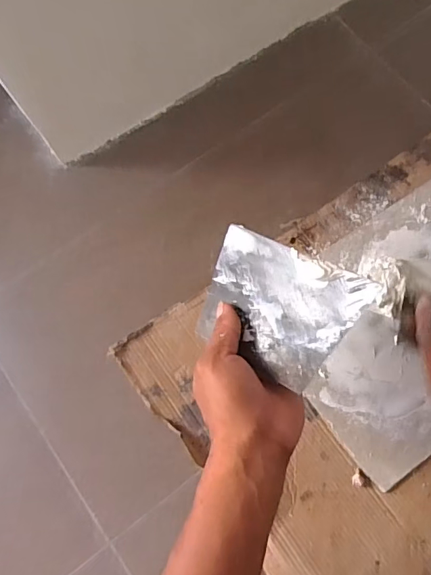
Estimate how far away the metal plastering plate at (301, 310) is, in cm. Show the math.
Endpoints: (224, 236), (378, 301)
Actual size ≈ 13.2 cm
Size in the image = √((378 − 224)² + (301 − 236)²) = 167 px
Focal length ≈ 470 px
Depth = focal length × actual size / size in the image = 470 × 13.2 / 167 = 37.1 cm
